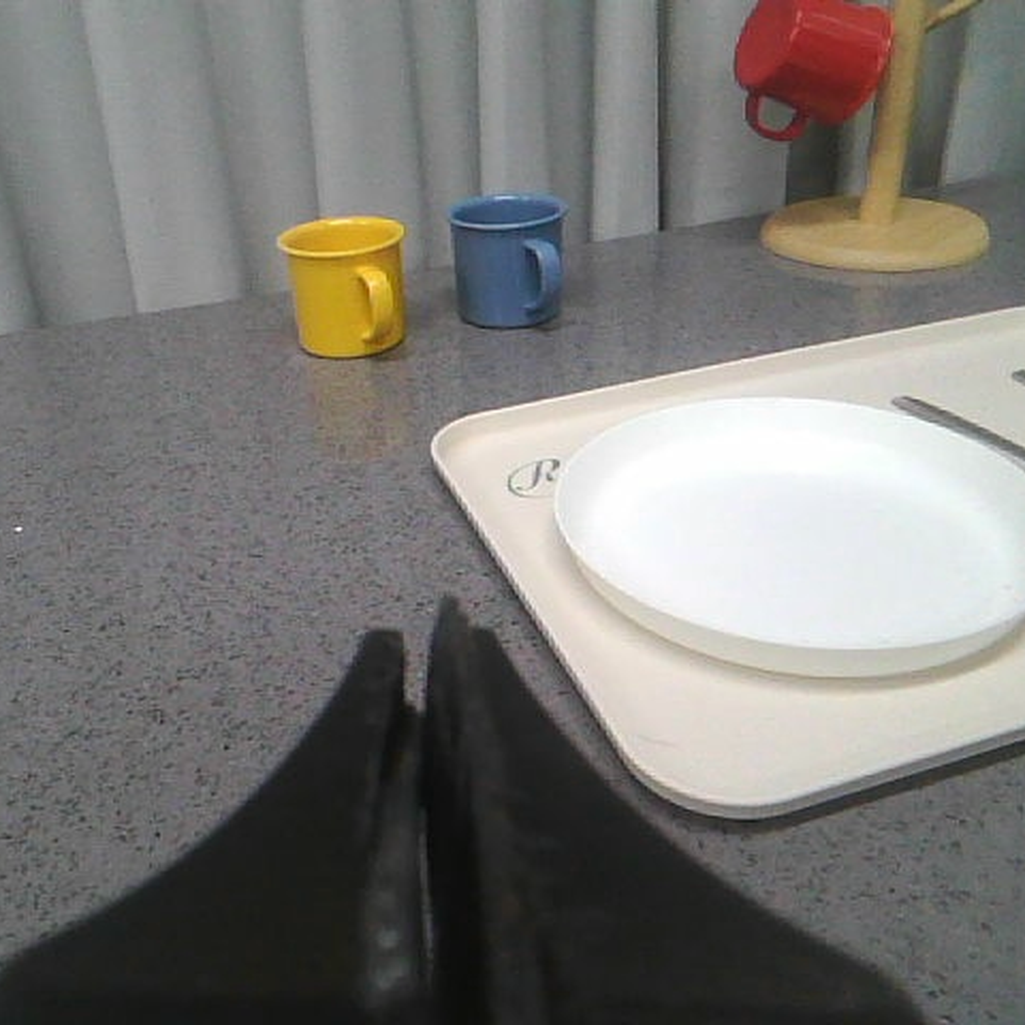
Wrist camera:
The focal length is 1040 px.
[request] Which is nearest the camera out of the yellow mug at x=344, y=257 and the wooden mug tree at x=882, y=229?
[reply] The yellow mug, I think.
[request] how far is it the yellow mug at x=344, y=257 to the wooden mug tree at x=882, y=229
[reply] Estimated: 39.6 cm.
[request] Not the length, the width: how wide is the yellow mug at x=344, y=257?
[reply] The yellow mug at x=344, y=257: about 6.6 cm.
